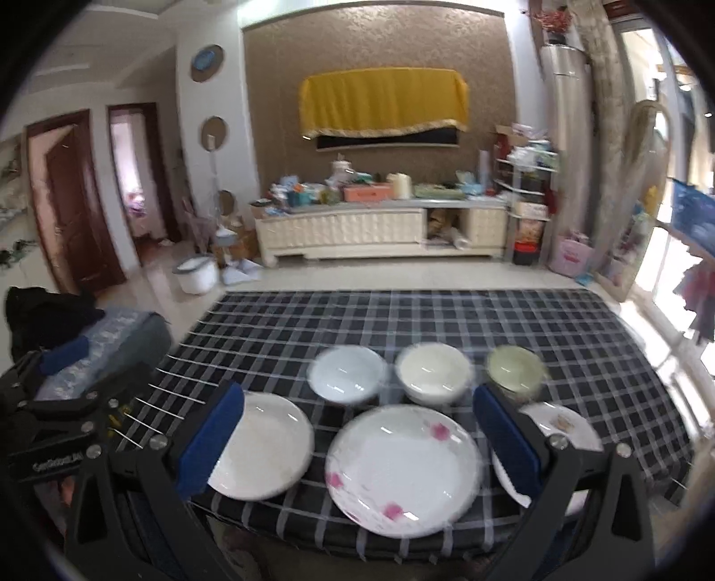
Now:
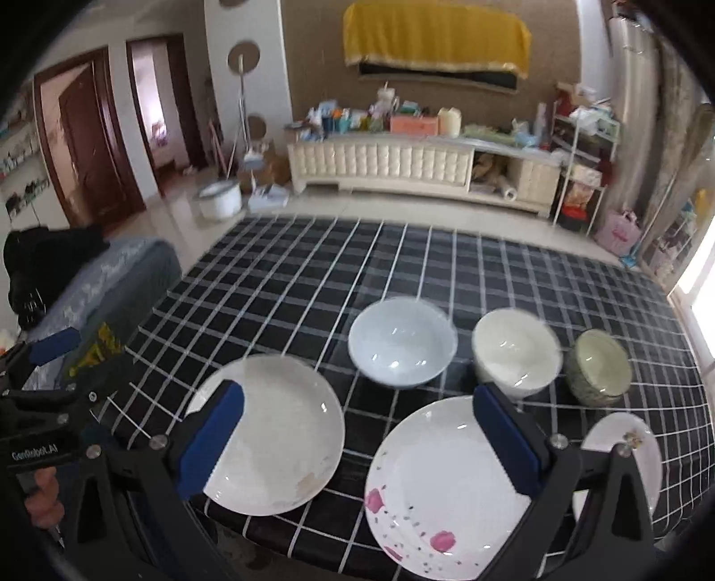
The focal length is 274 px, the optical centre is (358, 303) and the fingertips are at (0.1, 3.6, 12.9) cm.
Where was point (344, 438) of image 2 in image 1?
[314, 445]
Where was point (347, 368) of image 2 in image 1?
[313, 399]
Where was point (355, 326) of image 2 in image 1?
[313, 367]
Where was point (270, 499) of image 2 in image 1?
[259, 490]
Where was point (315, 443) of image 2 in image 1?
[290, 448]
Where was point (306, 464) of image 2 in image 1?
[284, 463]
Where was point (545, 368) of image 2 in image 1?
[462, 381]
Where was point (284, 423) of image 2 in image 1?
[267, 439]
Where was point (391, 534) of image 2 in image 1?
[350, 504]
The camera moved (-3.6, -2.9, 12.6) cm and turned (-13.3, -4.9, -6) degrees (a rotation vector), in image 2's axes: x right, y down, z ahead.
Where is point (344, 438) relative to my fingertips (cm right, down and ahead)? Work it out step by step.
Match in image 1: (314, 445)
Lens distortion: too large to triangulate
Estimated depth ~ 25.3 cm
Right of the camera ~ -1.4 cm
Down from the camera ~ 13.6 cm
From the fingertips = (right, down, depth) - fingertips = (-1.4, 13.6, 25.3) - (0.1, 3.6, 12.9) = (-1.5, 10.0, 12.4) cm
If I closed now, would that point be between the fingertips? no
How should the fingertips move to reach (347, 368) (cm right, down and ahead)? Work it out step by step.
Match in image 1: (313, 399)
Lens distortion: too large to triangulate
Estimated depth ~ 31.3 cm
Right of the camera = (x - centre x) * depth / focal length = (347 - 358) * 31.3 / 274 = -1.3 cm
Down from the camera = (y - centre y) * depth / focal length = (368 - 303) * 31.3 / 274 = 7.4 cm
From the fingertips = (right, down, depth) - fingertips = (-1.3, 7.4, 31.3) - (0.1, 3.6, 12.9) = (-1.4, 3.8, 18.4) cm
If I closed now, would that point be between the fingertips? no
